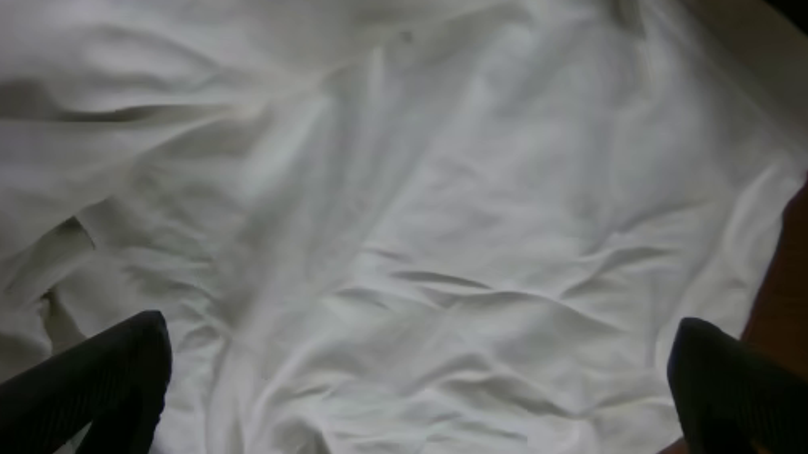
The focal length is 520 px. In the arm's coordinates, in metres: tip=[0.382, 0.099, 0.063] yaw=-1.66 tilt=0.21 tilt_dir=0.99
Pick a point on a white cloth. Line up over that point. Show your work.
White cloth: pixel (422, 170)
Spot straight below the gripper: (465, 200)
Gap right in the picture: about -0.014 m
Gap up in the picture: about 0.010 m
Picture right, in the arm's axes = (cos(yaw), sin(yaw)) = (cos(-1.66), sin(-1.66)) = (-0.089, -0.996)
Picture up, in the arm's axes = (-sin(yaw), cos(yaw)) = (0.996, -0.089)
Move = gap right * picture right + gap up * picture up = -0.014 * (-0.089, -0.996) + 0.010 * (0.996, -0.089) = (0.011, 0.013) m
Goal = tip + move = (0.382, 0.099) + (0.011, 0.013) = (0.393, 0.112) m
Length of the move = sqrt(0.011^2 + 0.013^2) = 0.017 m
Lined up already (within 0.02 m)? 0.017 < 0.02, so yes
